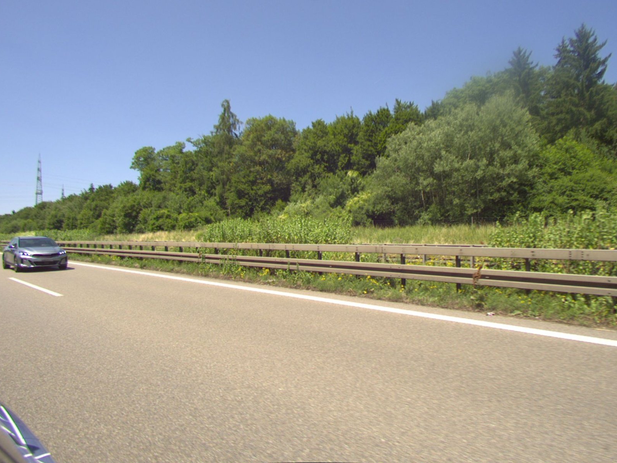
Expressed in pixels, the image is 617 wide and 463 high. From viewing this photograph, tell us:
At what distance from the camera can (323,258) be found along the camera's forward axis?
12.2m

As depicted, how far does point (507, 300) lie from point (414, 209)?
3365 centimetres

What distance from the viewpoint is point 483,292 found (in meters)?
7.05

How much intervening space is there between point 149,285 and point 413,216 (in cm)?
3322

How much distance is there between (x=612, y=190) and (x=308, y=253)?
30.0 meters

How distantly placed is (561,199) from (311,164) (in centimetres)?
5010

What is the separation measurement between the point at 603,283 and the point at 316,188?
205 ft

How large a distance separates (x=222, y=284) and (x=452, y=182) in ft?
95.6

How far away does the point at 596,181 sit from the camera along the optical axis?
3006 cm

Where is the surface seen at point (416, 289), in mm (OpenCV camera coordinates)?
(2380, 1241, 8391)

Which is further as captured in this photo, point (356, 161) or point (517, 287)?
point (356, 161)

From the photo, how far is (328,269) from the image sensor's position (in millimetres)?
9989

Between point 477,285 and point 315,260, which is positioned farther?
point 315,260

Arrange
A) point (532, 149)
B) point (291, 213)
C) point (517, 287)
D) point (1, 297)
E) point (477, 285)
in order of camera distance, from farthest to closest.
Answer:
point (291, 213) > point (532, 149) > point (1, 297) > point (477, 285) > point (517, 287)

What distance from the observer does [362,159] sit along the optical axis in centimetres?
7666

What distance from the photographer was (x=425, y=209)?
40459 millimetres

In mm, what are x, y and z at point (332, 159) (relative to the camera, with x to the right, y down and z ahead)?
(4819, -14090, 77911)

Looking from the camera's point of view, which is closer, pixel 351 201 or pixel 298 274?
pixel 298 274

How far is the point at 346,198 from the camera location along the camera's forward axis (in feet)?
165

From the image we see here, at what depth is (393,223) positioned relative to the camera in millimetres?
43912

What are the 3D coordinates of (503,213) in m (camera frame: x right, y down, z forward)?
(17.52, -1.55, 34.27)

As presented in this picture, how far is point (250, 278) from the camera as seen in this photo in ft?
39.5

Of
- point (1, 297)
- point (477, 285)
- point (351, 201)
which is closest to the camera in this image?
point (477, 285)
